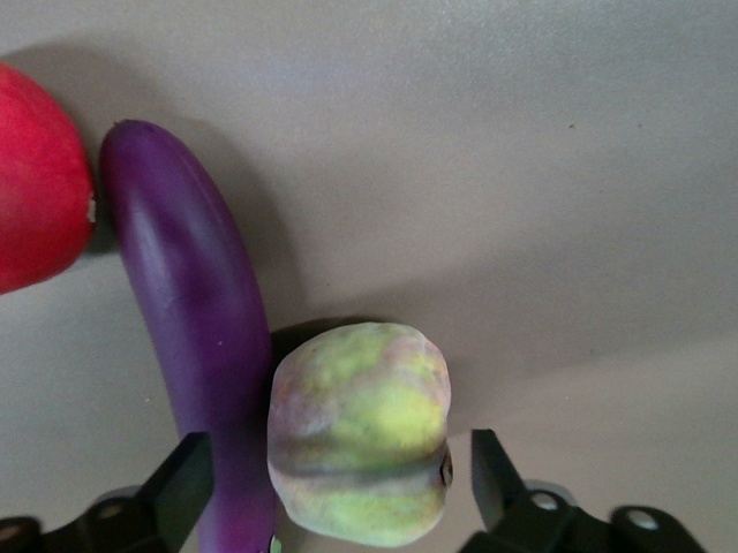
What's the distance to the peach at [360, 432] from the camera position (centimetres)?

Roughly 13.9 cm

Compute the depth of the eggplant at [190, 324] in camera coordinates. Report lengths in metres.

Roughly 0.147 m

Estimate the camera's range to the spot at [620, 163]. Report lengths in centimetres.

Roughly 16.6 cm

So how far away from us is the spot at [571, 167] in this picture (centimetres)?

Roughly 16.6 cm

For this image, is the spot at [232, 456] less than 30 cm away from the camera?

Yes

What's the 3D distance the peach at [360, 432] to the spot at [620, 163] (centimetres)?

Roughly 13.6 cm

